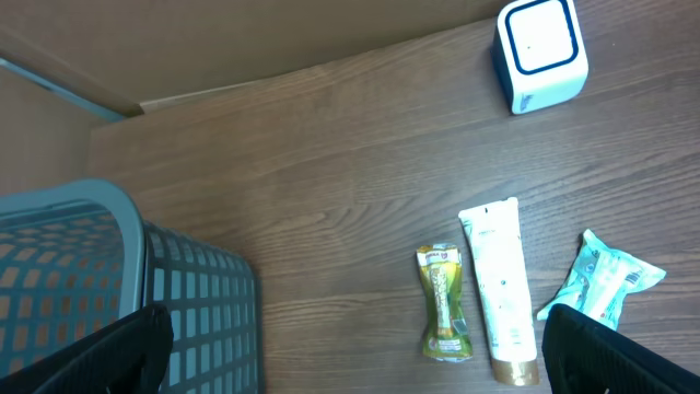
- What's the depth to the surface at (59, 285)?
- About 18.3 inches.
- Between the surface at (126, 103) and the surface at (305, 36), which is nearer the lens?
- The surface at (305, 36).
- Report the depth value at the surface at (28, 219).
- About 13.1 inches.
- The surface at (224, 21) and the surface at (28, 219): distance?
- About 14.1 inches.
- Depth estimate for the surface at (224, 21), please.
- About 20.5 inches.
